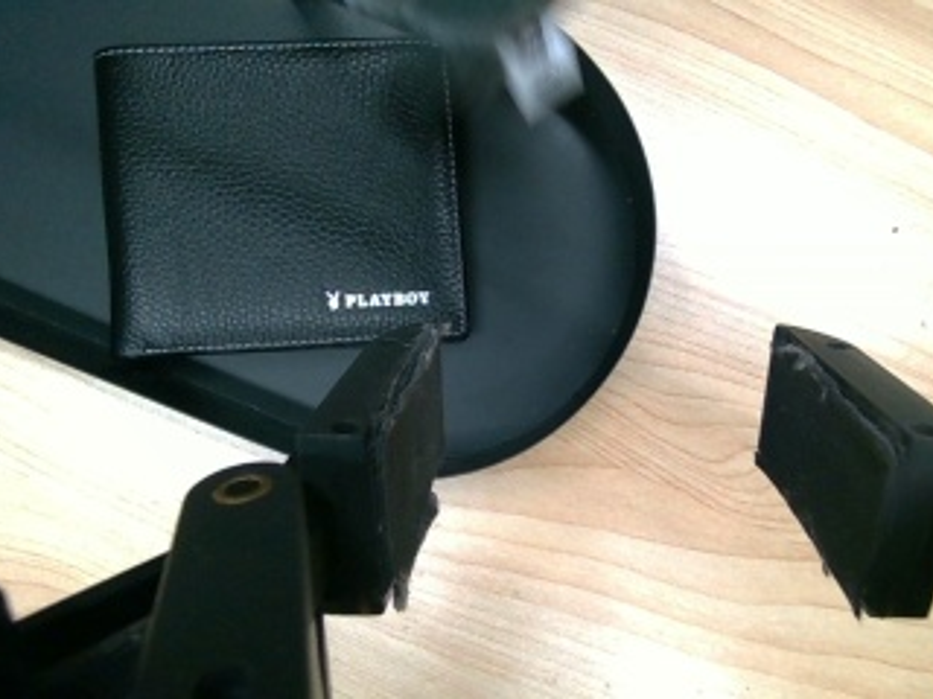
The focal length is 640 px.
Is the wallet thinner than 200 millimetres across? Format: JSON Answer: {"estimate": true}
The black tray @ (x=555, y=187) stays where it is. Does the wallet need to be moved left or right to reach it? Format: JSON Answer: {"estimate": "right"}
